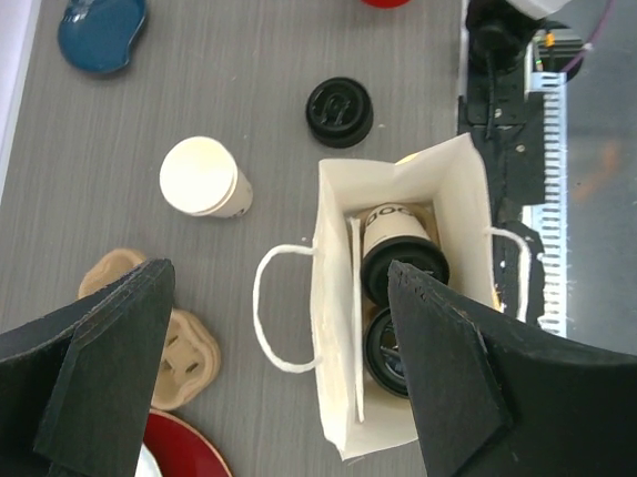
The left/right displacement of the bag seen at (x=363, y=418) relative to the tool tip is 6.5 cm right.
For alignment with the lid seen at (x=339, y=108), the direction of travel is right.
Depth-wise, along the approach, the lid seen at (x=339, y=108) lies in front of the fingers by 38.3 cm.
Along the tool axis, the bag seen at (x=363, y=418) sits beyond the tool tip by 1.6 cm.
